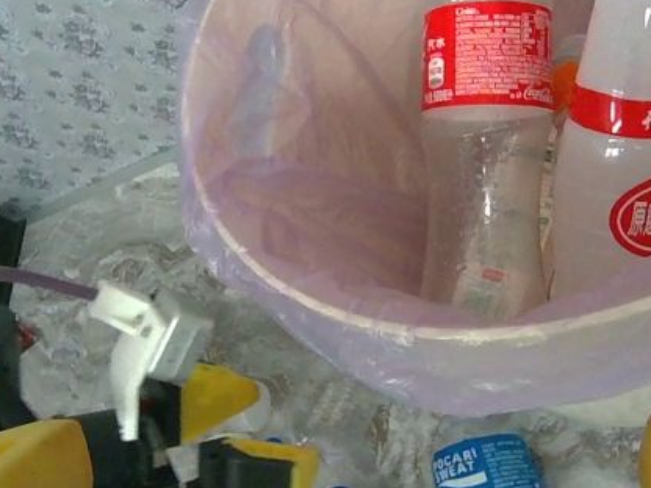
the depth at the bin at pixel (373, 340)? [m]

About 0.175 m

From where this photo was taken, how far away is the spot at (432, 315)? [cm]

About 17.3 cm

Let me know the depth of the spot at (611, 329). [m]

About 0.145 m

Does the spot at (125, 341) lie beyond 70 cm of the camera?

No

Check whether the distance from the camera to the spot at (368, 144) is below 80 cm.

Yes

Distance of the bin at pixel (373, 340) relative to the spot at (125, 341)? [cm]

About 20.7 cm

